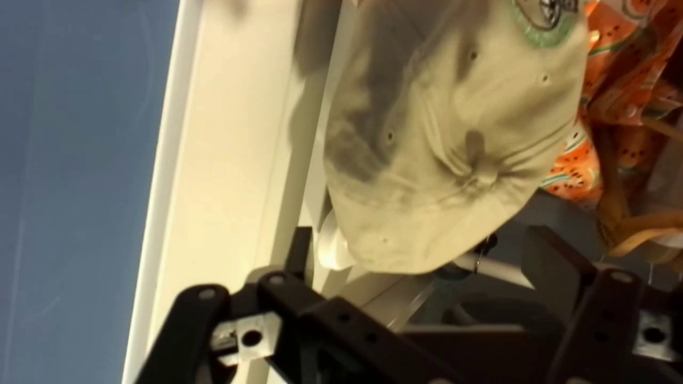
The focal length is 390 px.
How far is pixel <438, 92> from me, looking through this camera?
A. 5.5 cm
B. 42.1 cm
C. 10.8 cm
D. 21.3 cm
D

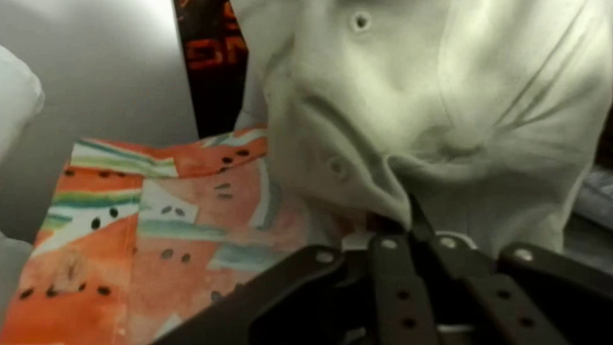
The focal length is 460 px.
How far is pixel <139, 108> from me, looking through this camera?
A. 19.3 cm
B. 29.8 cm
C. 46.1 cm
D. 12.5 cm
B

